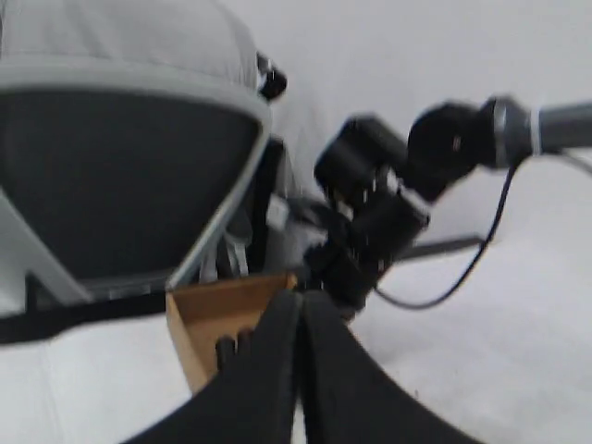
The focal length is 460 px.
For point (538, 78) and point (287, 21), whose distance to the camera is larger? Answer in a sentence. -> The farther one is point (287, 21).
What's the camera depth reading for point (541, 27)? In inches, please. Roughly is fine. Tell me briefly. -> 29 in from the camera.
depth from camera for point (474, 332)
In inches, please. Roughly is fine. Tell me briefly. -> Somewhere near 22 in.
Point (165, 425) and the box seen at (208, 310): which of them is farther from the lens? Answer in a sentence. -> The more distant is the box seen at (208, 310).
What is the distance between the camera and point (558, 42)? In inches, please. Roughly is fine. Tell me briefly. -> Estimated at 29 in.
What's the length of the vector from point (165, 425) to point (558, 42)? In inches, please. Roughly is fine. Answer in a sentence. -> It comes to 33 in.
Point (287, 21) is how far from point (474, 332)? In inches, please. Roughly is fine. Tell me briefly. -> About 42 in apart.
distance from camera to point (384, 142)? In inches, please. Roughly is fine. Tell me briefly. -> Maybe 16 in.
